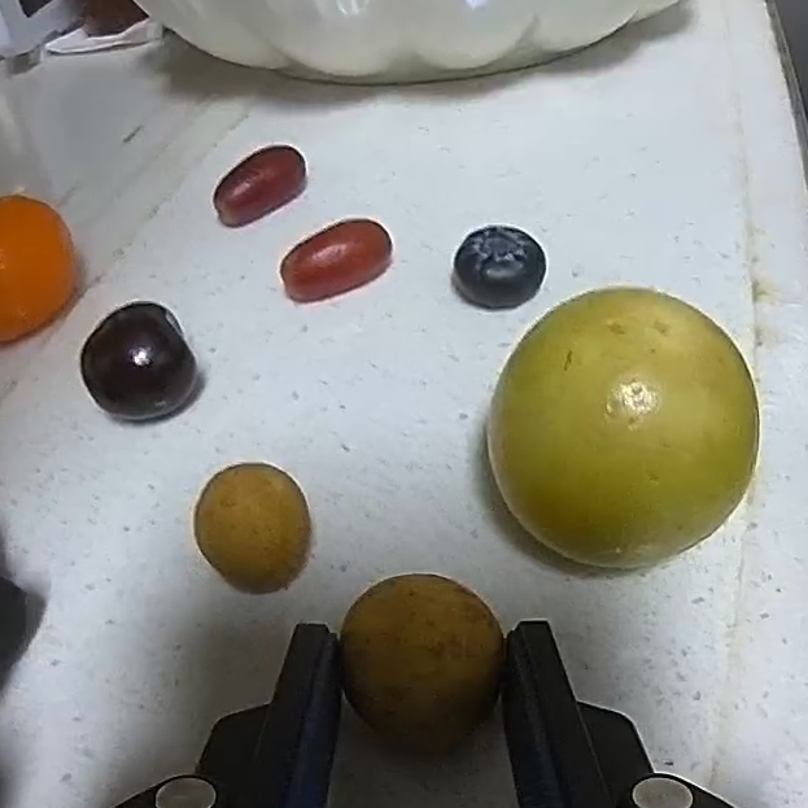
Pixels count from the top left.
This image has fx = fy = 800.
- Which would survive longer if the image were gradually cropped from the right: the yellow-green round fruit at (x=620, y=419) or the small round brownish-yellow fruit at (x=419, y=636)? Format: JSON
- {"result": "the small round brownish-yellow fruit"}
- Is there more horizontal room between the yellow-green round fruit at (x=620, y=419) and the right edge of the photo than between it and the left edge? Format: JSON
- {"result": "no"}
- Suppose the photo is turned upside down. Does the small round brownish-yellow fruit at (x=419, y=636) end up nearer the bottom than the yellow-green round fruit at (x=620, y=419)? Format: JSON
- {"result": "no"}
